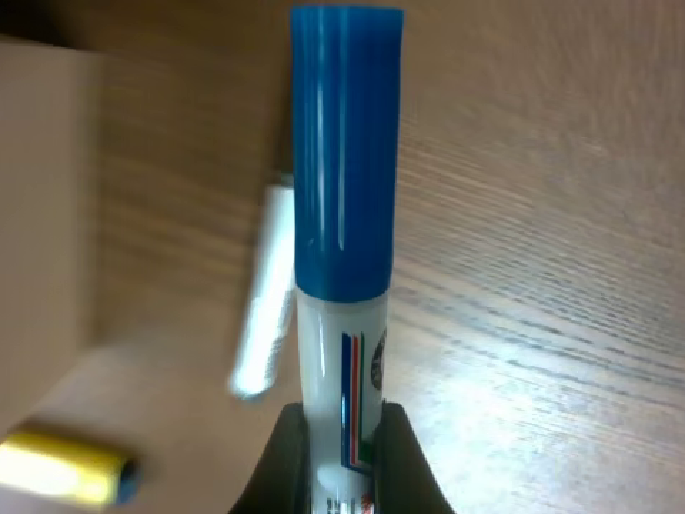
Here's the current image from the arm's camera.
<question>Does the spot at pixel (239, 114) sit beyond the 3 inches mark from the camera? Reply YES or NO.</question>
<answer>YES</answer>
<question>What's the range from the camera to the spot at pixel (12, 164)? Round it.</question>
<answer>Roughly 6 inches from the viewpoint.</answer>
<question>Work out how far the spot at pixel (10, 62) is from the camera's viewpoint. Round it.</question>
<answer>Around 5 inches.</answer>
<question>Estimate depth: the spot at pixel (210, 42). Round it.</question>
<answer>Approximately 6 inches.</answer>
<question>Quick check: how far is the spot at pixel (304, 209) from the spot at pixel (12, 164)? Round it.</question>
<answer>Somewhere around 5 inches.</answer>
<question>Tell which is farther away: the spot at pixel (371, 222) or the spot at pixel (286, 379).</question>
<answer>The spot at pixel (286, 379) sits farther back.</answer>
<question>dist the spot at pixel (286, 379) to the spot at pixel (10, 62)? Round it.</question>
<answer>Estimated: 6 inches.</answer>
